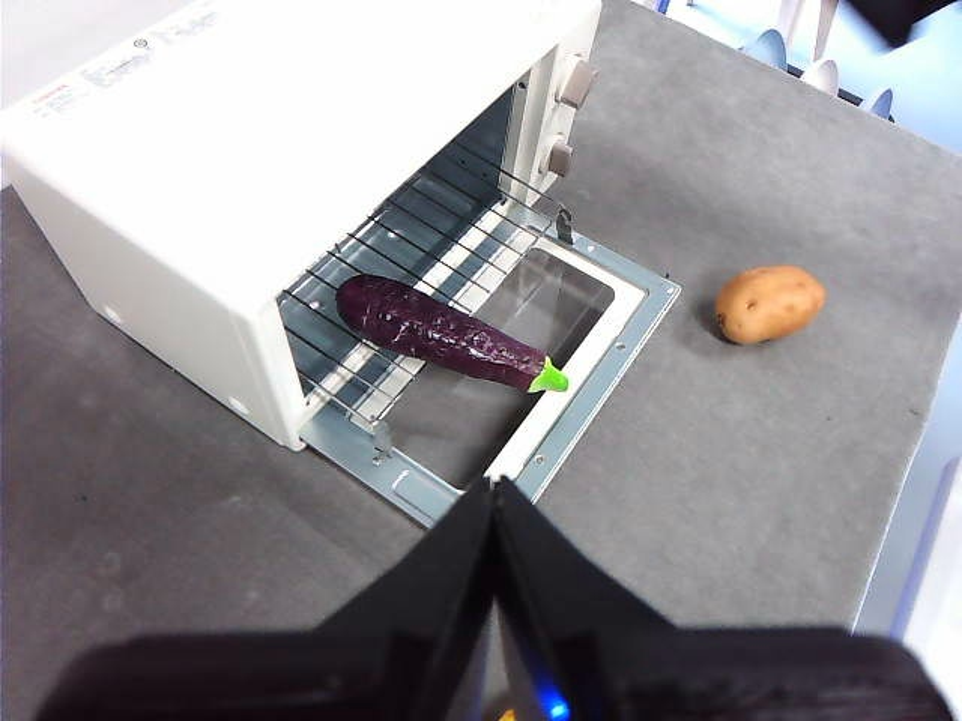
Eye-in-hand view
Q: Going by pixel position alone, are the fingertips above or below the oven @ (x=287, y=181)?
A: below
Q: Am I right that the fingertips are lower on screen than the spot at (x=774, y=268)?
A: yes
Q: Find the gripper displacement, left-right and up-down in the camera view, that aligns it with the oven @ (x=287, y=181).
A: left: 113 millimetres, up: 33 millimetres
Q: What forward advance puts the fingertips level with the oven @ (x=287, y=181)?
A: about 279 millimetres
